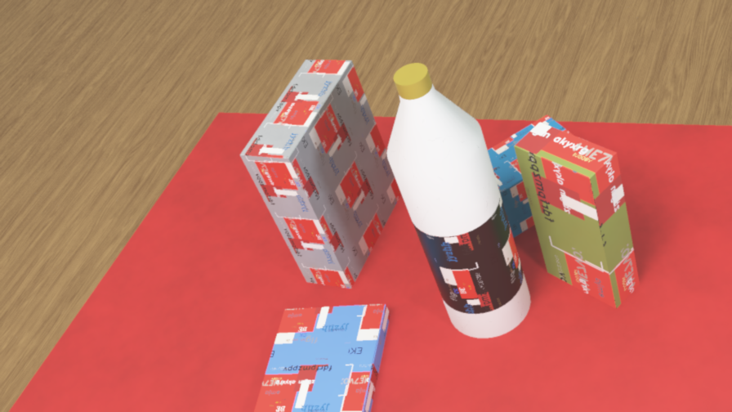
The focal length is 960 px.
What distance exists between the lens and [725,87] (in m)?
2.459

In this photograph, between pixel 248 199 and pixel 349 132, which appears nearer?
pixel 349 132

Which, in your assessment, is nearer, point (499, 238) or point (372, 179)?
point (499, 238)

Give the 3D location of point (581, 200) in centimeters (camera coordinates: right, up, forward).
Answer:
(19.7, 0.5, 87.4)

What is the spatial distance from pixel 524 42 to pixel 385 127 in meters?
1.678

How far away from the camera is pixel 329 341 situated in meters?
1.021

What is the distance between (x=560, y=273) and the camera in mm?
1000

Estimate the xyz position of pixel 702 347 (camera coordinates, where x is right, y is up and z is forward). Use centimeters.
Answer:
(31.6, -13.2, 90.0)

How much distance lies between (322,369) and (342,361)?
0.023m

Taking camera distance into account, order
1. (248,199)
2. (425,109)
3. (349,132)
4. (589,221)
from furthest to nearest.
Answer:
1. (248,199)
2. (349,132)
3. (589,221)
4. (425,109)

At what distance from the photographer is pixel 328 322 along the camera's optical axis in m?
1.041

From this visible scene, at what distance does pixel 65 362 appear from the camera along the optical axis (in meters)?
1.150

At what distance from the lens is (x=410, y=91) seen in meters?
0.805

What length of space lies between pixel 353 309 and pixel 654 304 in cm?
31.5

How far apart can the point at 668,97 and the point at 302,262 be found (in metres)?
1.683

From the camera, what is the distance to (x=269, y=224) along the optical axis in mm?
1216

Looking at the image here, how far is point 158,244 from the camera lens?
1.255m

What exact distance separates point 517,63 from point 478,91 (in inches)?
5.94

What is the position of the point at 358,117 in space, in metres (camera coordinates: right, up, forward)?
(-0.009, 0.099, 1.071)

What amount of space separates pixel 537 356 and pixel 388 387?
0.154m

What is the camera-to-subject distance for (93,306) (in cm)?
120.7

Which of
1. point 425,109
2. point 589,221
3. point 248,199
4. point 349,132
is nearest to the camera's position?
point 425,109

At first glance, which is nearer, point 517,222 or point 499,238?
point 499,238
